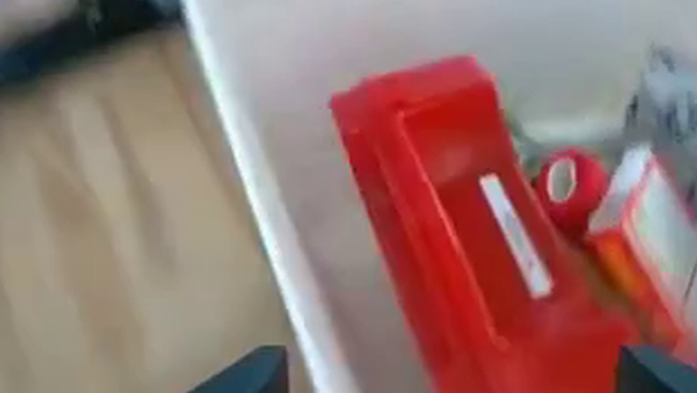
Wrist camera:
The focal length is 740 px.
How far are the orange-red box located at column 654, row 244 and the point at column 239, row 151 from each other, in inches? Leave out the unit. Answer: 7.8
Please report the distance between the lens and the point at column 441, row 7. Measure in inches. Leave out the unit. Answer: 18.4
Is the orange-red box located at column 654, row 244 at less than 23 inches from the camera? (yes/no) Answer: yes
